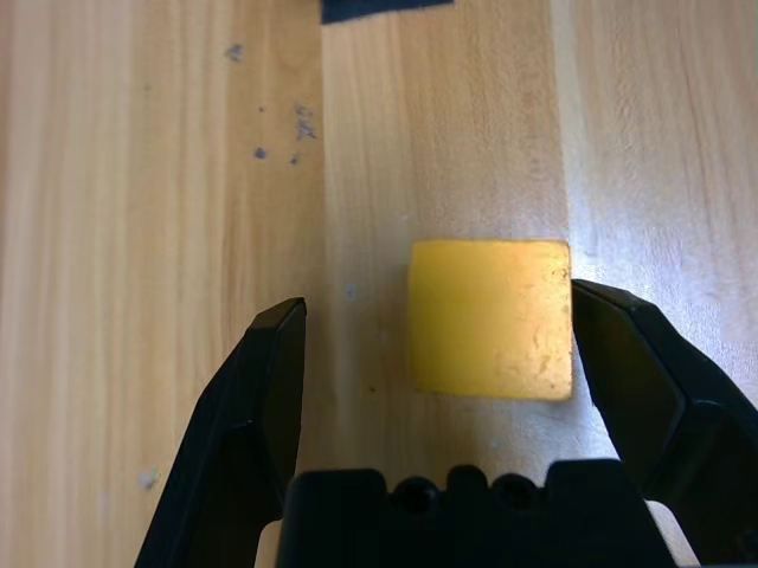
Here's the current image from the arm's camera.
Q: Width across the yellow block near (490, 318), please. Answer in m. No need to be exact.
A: My estimate is 0.04 m.
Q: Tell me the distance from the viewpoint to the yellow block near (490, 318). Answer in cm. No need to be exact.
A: Close to 11 cm.
